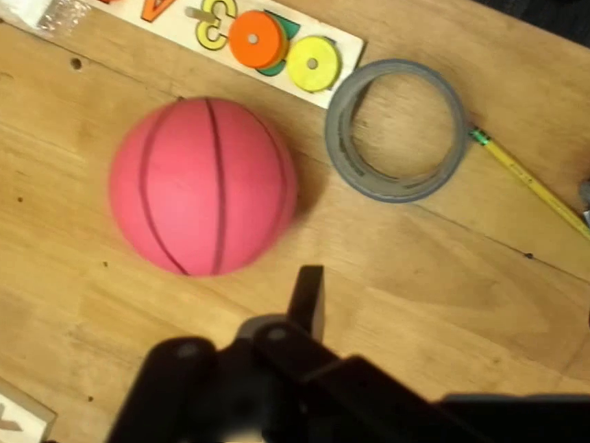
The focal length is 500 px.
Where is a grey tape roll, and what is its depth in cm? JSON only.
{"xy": [342, 129], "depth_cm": 34.4}
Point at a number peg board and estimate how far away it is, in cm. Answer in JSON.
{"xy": [351, 54], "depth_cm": 34.5}
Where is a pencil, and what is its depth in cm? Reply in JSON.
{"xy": [541, 190], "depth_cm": 35.1}
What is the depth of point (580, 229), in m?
0.356
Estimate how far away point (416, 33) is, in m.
0.346
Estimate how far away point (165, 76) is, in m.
0.384
